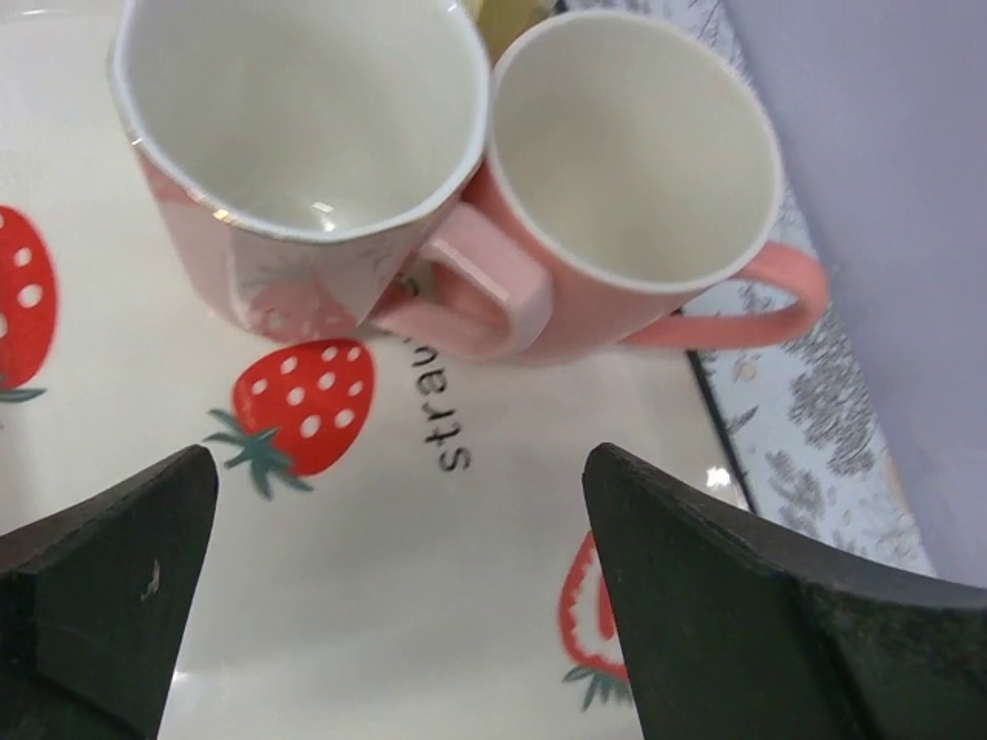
The distance from the fingertips to the pink cup at 631,139 is 129 millimeters.
To bring the tool in line with the strawberry tray at 82,463, nudge it left.
The approach-axis offset between the TCP and the strawberry tray at 82,463 is 38 millimeters.
